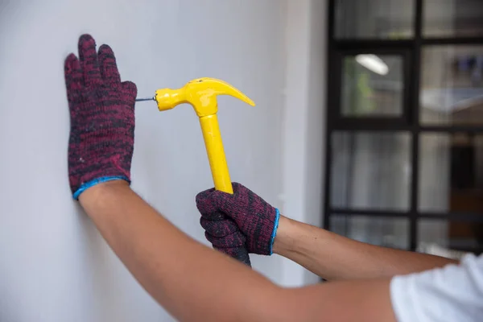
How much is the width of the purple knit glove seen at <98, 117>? 8.5 cm or so.
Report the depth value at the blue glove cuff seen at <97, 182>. Estimated at 108.2 cm.
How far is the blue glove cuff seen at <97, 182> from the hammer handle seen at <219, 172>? Around 23.7 cm, point to point.
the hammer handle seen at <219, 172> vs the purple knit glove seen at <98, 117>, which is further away Farther: the hammer handle
